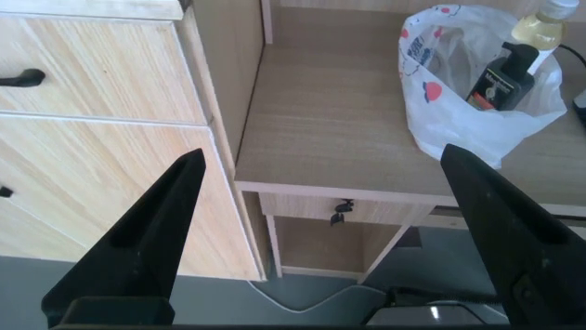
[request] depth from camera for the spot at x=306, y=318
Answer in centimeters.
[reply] That's 98.6 centimeters.
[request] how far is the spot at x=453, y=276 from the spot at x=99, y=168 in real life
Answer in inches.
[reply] ~43.9 inches
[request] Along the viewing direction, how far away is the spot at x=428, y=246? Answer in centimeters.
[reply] That's 111.7 centimeters.
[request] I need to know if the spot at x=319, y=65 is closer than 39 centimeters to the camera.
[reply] No
